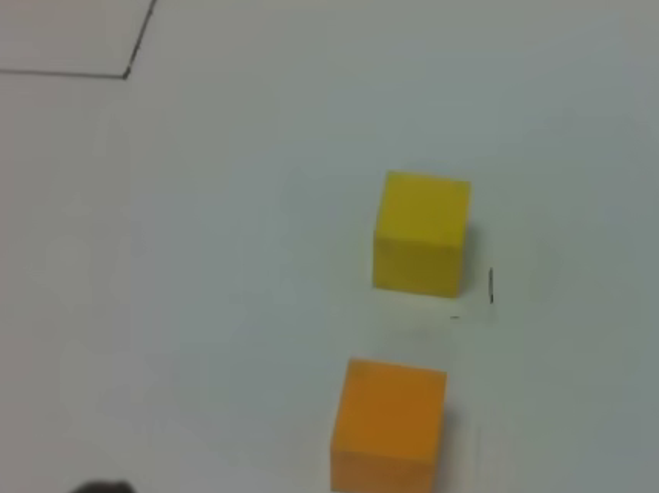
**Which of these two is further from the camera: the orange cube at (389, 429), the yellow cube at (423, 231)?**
The yellow cube.

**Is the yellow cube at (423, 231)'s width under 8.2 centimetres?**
Yep.

